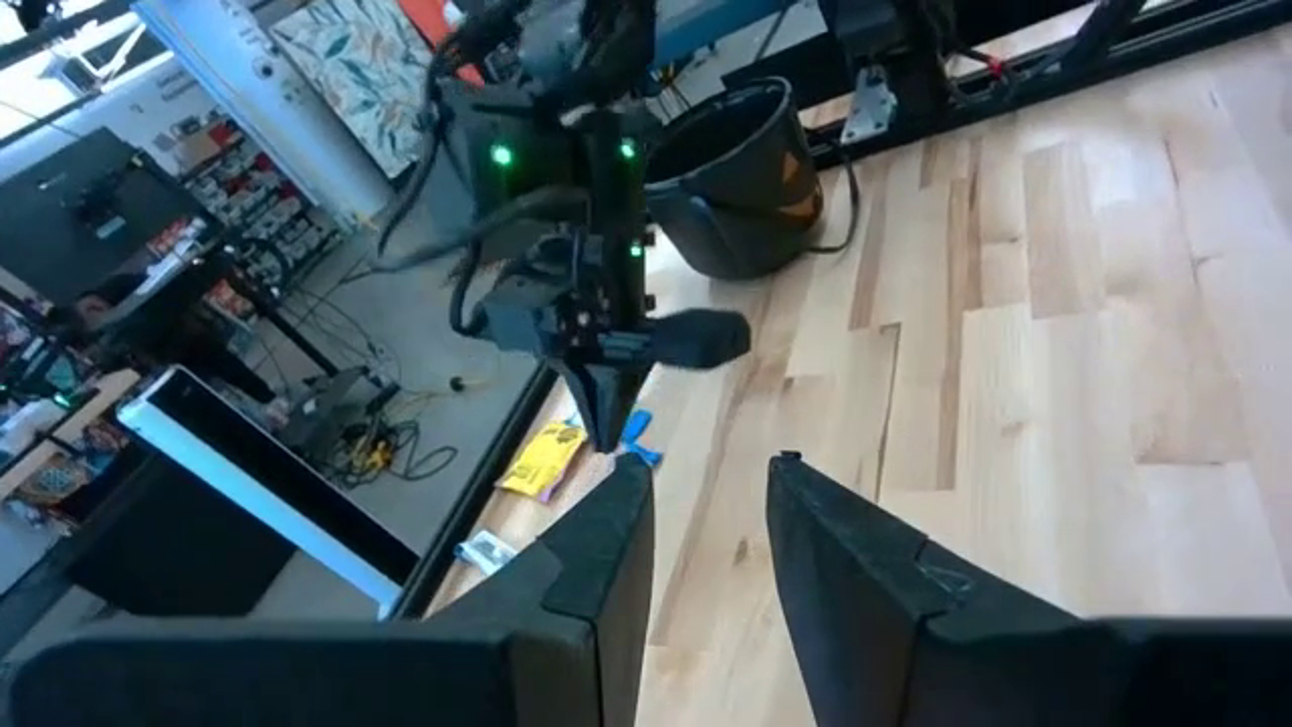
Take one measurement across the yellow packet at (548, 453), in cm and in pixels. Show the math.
True size ≈ 7.5 cm
Edges: (522, 493), (568, 424)
Size in pixels = √((568 − 522)² + (493 − 424)²) = 83 px
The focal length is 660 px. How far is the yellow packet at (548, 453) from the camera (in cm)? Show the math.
Depth = focal length × true size / size in pixels = 660 × 7.5 / 83 = 59.6 cm
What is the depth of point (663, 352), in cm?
37.6
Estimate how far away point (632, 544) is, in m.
0.075
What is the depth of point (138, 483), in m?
2.190
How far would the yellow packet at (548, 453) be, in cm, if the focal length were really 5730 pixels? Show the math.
Depth = focal length × true size / size in pixels = 5730 × 7.5 / 83 = 517.8 cm
